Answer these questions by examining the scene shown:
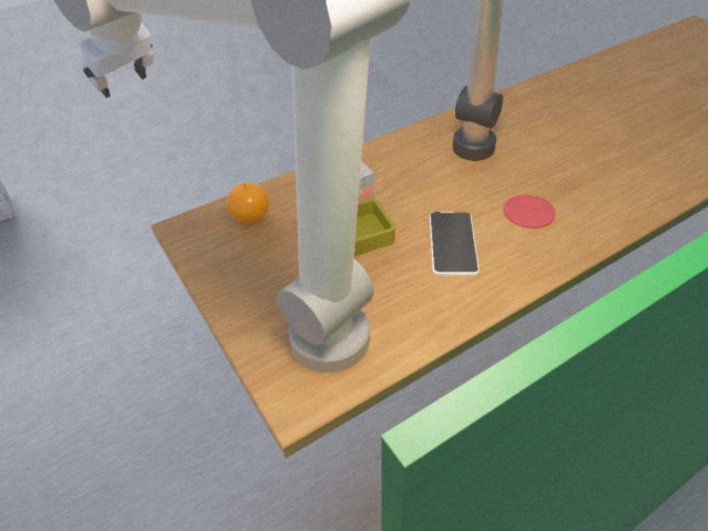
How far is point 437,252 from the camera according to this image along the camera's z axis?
961 mm

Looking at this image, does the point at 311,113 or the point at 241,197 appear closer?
the point at 311,113

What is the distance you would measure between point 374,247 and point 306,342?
24.9 cm

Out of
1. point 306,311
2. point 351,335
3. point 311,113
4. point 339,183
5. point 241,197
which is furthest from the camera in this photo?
point 241,197

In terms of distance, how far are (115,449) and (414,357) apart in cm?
122.9

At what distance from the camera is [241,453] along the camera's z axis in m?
1.64

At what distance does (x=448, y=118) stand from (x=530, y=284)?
0.53 meters

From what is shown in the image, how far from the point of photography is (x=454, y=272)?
36.47 inches

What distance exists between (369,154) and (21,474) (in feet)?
4.47

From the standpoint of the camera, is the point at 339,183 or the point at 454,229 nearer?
the point at 339,183

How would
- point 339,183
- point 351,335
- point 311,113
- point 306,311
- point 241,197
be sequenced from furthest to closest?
point 241,197 > point 351,335 > point 306,311 > point 339,183 > point 311,113

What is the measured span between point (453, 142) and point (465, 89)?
114mm

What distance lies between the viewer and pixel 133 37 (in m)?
0.71

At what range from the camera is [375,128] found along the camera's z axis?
286.6cm

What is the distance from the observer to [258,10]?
460mm

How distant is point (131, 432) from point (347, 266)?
4.301 ft

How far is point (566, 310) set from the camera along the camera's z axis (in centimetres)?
197.2

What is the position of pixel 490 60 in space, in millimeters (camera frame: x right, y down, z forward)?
(247, -371, 1013)

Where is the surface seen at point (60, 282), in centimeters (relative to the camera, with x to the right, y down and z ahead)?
(-112.6, 6.7, 216.1)

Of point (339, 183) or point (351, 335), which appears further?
point (351, 335)

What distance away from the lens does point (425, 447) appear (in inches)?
10.83

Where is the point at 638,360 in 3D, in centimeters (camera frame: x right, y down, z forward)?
(20.5, 6.8, 40.0)

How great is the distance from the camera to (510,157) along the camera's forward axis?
45.90 inches
